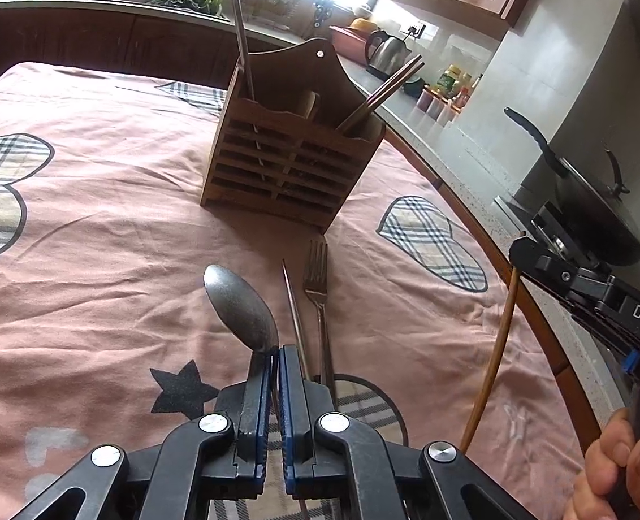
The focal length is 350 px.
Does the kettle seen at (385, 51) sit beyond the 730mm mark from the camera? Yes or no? yes
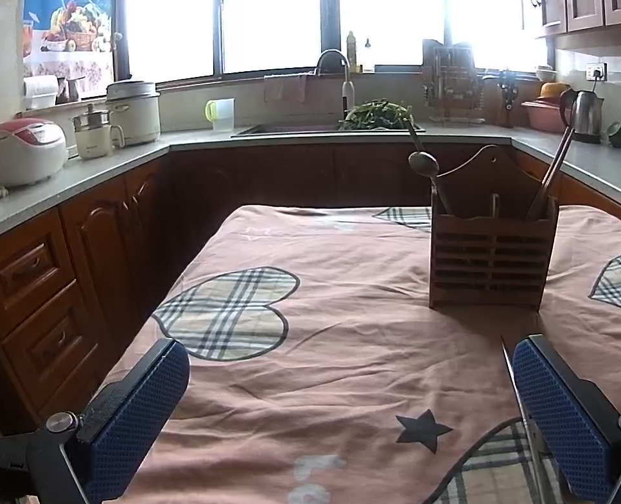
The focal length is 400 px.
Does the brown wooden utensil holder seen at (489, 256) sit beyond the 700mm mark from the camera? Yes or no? no
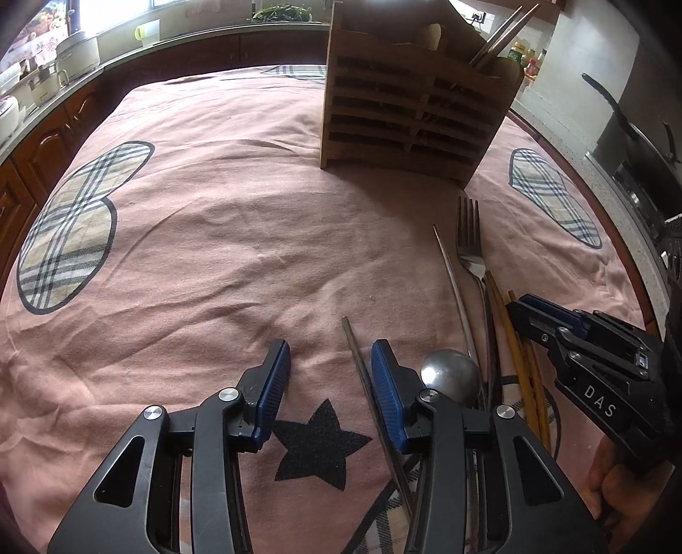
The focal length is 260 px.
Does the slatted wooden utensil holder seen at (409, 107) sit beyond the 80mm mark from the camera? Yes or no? yes
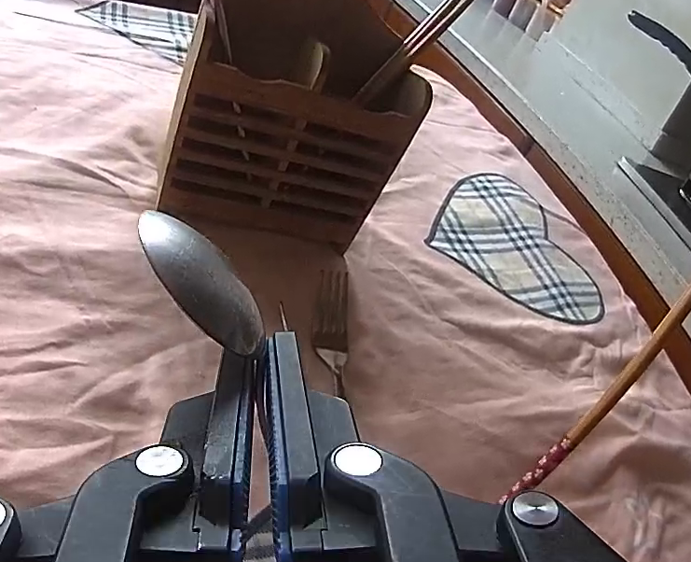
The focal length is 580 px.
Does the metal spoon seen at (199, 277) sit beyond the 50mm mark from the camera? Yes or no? yes
